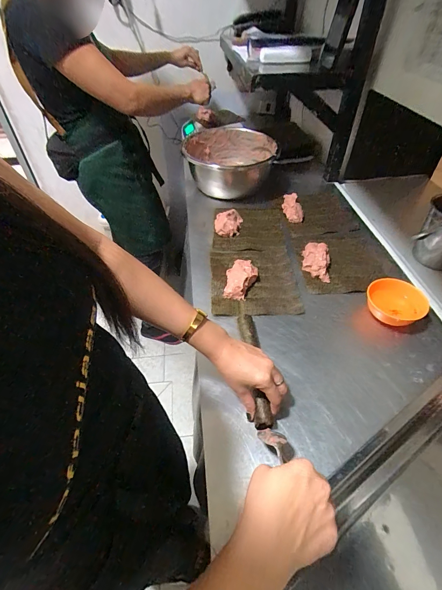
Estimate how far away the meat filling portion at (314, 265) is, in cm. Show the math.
Endpoints: (323, 242), (323, 282)
Actual size ≈ 9.3 cm
Size in the image = 282 − 242 = 40 px
Focal length ≈ 300 px
Depth = focal length × actual size / size in the image = 300 × 9.3 / 40 = 69.8 cm
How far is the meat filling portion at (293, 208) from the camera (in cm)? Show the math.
Endpoints: (288, 194), (296, 223)
Actual size ≈ 8.8 cm
Size in the image = √((296 − 288)² + (223 − 194)²) = 30 px
Depth = focal length × actual size / size in the image = 300 × 8.8 / 30 = 88.0 cm
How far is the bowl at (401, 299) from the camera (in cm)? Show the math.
Endpoints: (366, 302), (429, 302)
Actual size ≈ 12.2 cm
Size in the image = 429 − 366 = 63 px
Depth = focal length × actual size / size in the image = 300 × 12.2 / 63 = 58.1 cm
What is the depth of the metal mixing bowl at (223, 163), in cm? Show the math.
Endpoints: (181, 150), (277, 150)
Actual size ≈ 30.6 cm
Size in the image = 277 − 181 = 96 px
Depth = focal length × actual size / size in the image = 300 × 30.6 / 96 = 95.6 cm
